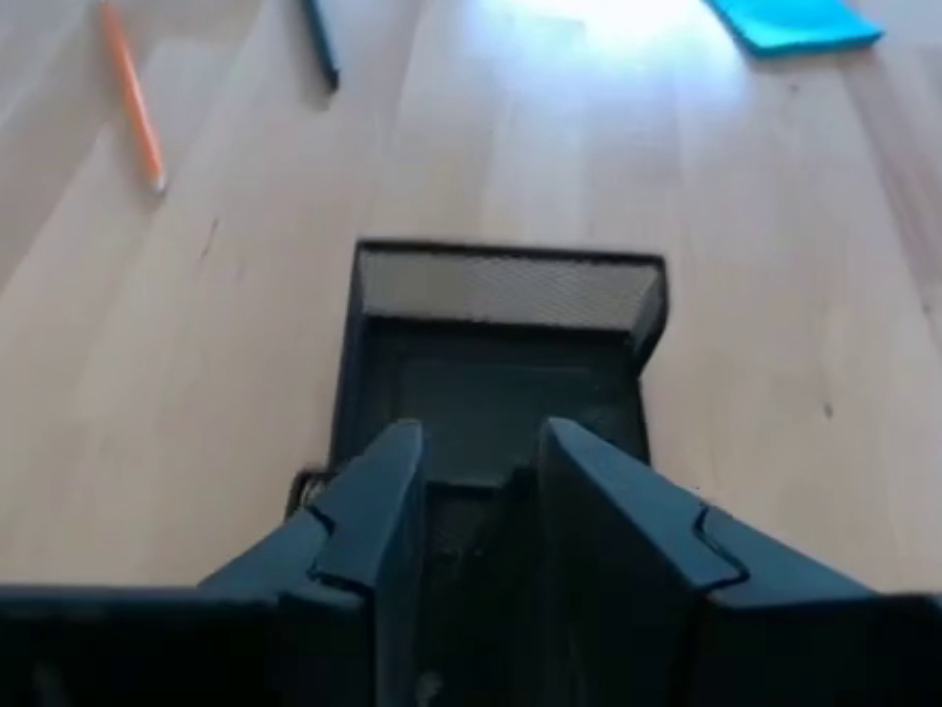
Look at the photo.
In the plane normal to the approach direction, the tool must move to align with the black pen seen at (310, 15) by 2.5 inches to the left and 3.8 inches up.
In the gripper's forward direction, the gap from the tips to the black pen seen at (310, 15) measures 13.0 inches.
